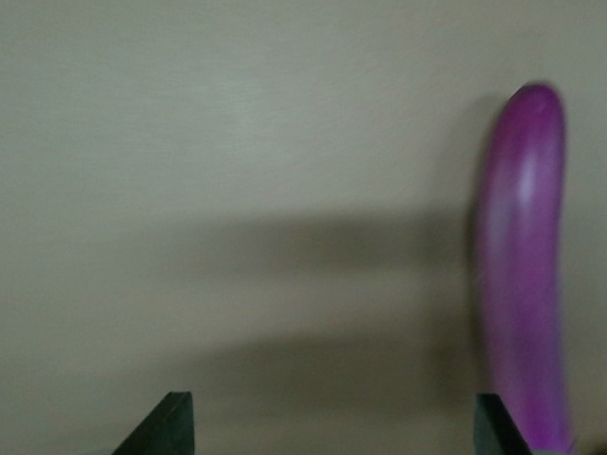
left/right + up/down from the tool axis to the eggplant at <522, 269>
Use mm. Tell me briefly.
84 mm right and 36 mm up, then it's aligned.
From the fingertips, how far forward (along the gripper axis) is the eggplant at <522, 269> (mm)? Tell me briefly.
Approximately 62 mm.
